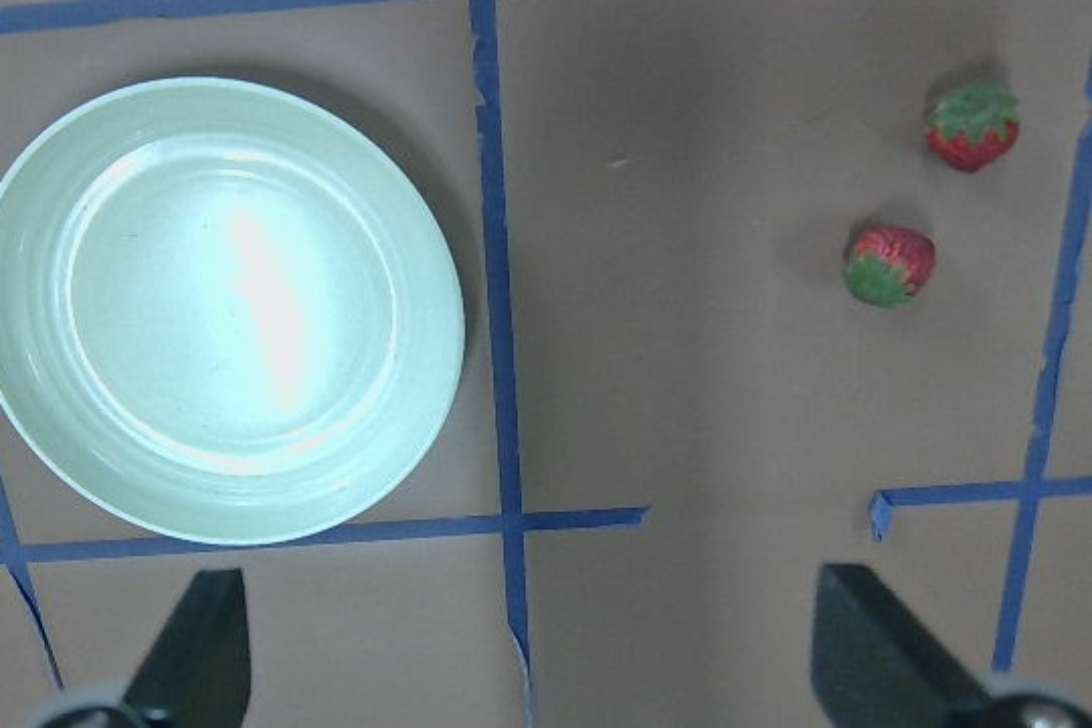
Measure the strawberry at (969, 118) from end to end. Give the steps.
True span ≈ 2.9 cm
Endpoints: (954, 92), (993, 158)
Span in pixels = √((993 − 954)² + (158 − 92)²) = 77 px
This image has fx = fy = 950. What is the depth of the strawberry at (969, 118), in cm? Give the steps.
Depth = focal length × true span / span in pixels = 950 × 2.9 / 77 = 35.8 cm
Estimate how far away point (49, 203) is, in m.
0.372
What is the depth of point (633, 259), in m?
0.394
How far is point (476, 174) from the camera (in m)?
0.381
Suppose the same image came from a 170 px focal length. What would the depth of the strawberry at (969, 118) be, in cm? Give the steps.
Depth = focal length × true span / span in pixels = 170 × 2.9 / 77 = 6.4 cm
